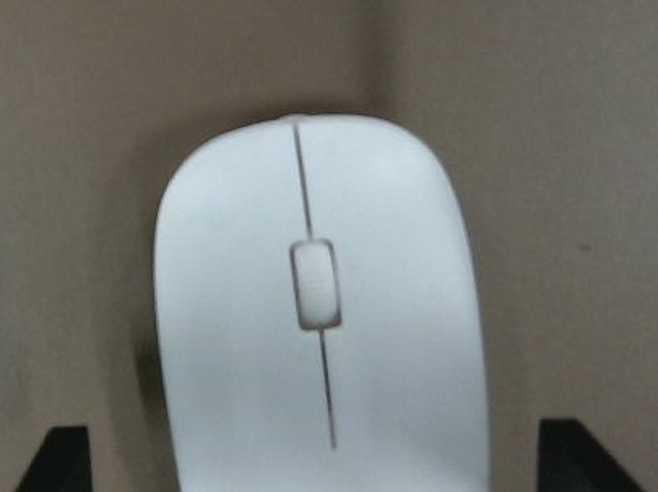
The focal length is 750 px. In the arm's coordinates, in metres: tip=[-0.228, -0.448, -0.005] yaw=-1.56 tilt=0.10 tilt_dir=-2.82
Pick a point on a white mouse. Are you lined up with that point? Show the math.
White mouse: at (320, 330)
Going straight down, the gripper lands at: (309, 442)
Error right in the picture ≈ 0.000 m
Error up in the picture ≈ 0.035 m
Picture right, in the arm's axes = (cos(yaw), sin(yaw)) = (cos(-1.56), sin(-1.56)) = (0.011, -1.000)
Picture up, in the arm's axes = (-sin(yaw), cos(yaw)) = (1.000, 0.011)
Move = error right × picture right + error up × picture up = 0.000 × (0.011, -1.000) + 0.035 × (1.000, 0.011) = (0.035, 0.000) m
Target = tip + move = (-0.228, -0.448) + (0.035, 0.000) = (-0.193, -0.448) m
Distance to move = √(0.035² + 0.000²) = 0.035 m
Lined up (within 0.02 m)? 0.035 ≥ 0.02, so no
